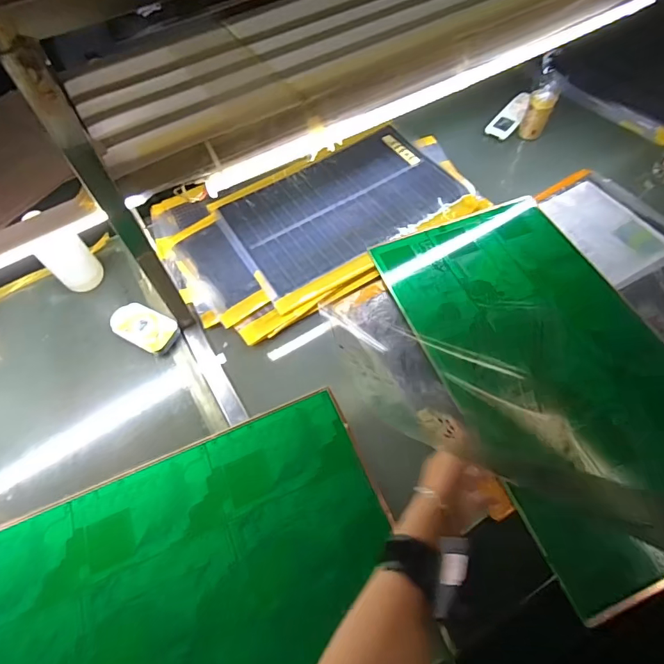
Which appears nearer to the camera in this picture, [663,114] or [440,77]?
[440,77]

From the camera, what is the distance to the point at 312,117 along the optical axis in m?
0.55

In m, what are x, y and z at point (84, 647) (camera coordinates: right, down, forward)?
(-0.298, 0.375, 0.522)

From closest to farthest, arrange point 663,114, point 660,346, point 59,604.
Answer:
point 59,604, point 660,346, point 663,114

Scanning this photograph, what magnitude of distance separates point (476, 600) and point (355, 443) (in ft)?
1.90

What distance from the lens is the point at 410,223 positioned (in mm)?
831

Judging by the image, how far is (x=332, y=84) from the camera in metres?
0.55

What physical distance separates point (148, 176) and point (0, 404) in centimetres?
48.5

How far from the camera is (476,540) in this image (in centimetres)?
97.4

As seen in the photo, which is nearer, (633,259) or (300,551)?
(300,551)

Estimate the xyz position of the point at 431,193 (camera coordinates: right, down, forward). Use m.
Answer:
(0.200, -0.284, 0.852)

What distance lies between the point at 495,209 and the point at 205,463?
0.69m

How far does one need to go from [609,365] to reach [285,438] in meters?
0.53

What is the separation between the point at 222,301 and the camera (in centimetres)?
74.9

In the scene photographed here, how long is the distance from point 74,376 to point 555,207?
3.088 ft

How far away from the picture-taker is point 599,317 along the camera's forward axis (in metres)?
0.73

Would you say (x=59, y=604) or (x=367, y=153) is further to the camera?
(x=367, y=153)

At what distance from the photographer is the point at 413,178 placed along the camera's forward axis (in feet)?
2.88

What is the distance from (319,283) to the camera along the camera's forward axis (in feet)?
2.48

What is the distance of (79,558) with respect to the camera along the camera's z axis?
56.7 cm

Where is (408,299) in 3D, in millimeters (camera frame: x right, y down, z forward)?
(133, -59, 749)

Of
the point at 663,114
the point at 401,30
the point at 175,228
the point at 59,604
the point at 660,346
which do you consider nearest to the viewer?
the point at 59,604

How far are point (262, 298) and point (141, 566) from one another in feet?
1.41
